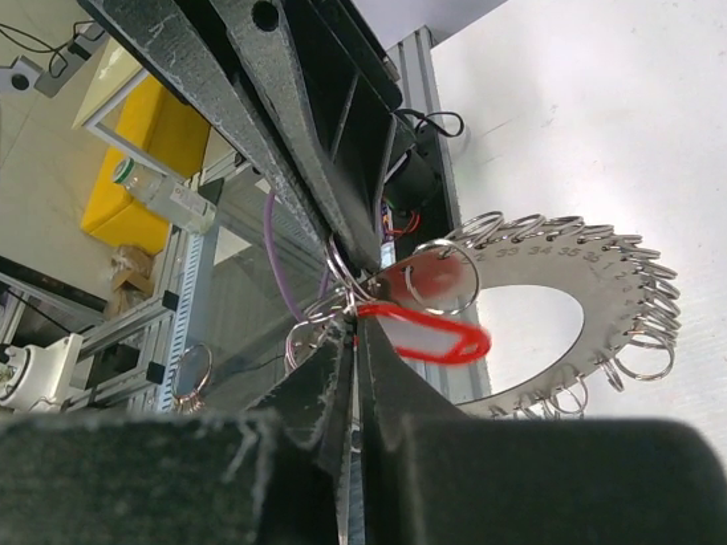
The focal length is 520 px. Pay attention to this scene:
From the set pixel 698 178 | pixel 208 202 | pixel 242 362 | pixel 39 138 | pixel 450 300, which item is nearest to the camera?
pixel 450 300

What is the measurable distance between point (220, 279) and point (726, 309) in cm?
70.5

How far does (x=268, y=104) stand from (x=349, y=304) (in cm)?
6.4

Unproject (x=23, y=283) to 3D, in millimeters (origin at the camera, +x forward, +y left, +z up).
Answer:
(2271, 1515, -47)

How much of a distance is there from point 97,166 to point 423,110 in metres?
2.536

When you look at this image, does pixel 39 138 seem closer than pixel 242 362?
No

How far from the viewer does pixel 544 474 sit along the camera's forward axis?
3.2 centimetres

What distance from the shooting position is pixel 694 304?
371 mm

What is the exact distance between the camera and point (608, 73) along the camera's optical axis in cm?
50.8

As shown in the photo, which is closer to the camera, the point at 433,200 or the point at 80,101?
the point at 433,200

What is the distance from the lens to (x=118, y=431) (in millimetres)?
33

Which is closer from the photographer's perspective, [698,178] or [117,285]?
[698,178]

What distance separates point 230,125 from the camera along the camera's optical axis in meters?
0.156

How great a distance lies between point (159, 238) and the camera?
2543mm

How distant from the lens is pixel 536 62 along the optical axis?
0.576 m

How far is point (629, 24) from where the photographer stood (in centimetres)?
51.8

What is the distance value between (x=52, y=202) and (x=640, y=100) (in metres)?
2.655

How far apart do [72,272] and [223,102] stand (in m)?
2.664

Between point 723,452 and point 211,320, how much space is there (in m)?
0.679

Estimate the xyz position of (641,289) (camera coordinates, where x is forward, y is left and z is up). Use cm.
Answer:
(17.8, -9.6, -0.6)

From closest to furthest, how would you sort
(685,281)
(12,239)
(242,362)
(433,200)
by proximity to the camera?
(685,281), (433,200), (242,362), (12,239)

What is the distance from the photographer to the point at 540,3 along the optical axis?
2.020 feet

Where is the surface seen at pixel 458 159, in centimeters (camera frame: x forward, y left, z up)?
(58.5, -10.8, 12.8)
